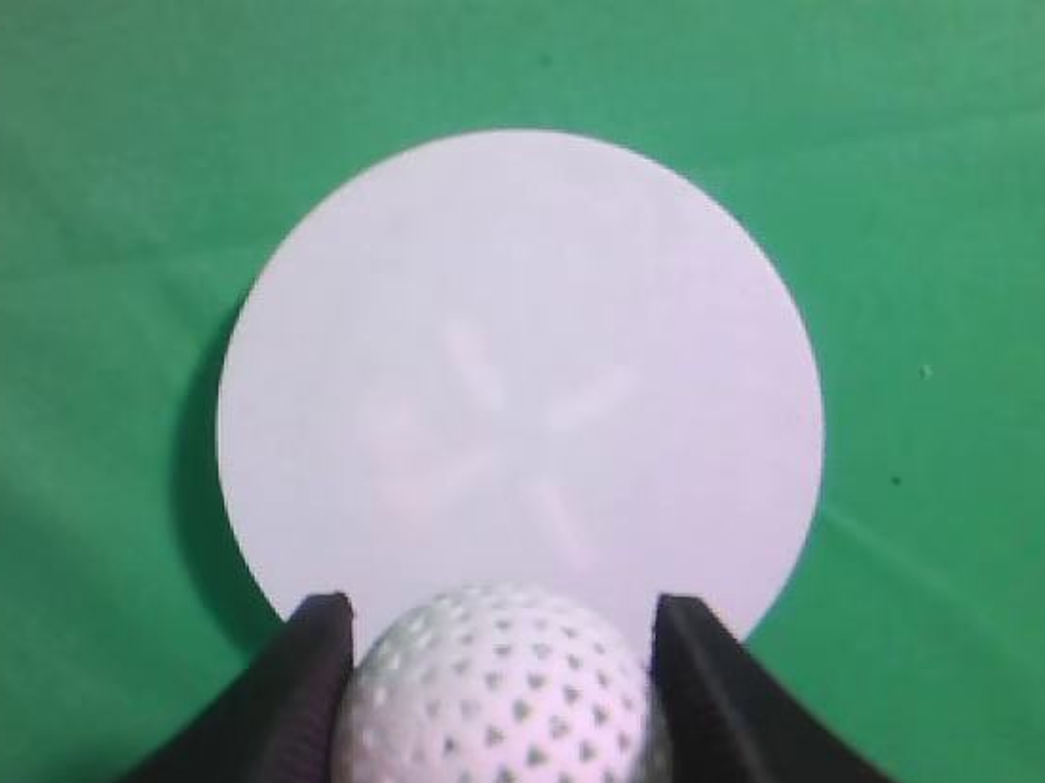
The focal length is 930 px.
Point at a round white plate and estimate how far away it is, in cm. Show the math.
Pixel: (519, 362)
Edges: (220, 394), (817, 390)
Span in pixels = √((817 − 220)² + (394 − 390)²) = 597 px
True span ≈ 12.0 cm
Distance = focal length × true span ÷ span in pixels = 930 × 12.0 ÷ 597 = 18.7 cm
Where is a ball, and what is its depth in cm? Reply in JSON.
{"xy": [502, 761], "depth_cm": 9.0}
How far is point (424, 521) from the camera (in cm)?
19.2
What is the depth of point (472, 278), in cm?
18.7
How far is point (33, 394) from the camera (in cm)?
21.6
